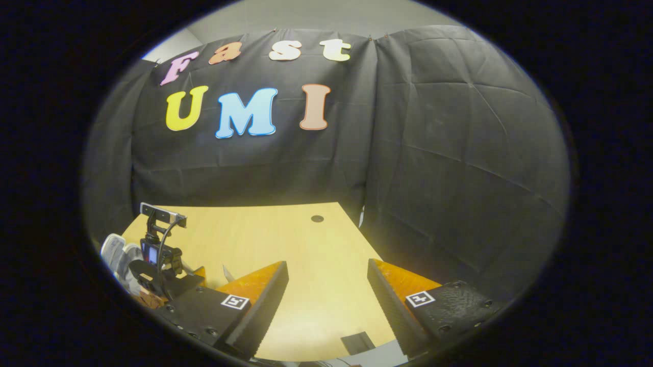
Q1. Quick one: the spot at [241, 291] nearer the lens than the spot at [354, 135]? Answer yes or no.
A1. yes

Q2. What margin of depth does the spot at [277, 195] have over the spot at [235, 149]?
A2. 15.5 centimeters

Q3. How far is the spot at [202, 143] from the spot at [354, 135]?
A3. 78.7 centimeters

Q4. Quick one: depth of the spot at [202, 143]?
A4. 63.3 centimeters

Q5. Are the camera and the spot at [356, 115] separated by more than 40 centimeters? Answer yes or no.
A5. yes

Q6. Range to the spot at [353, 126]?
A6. 78.4 centimeters

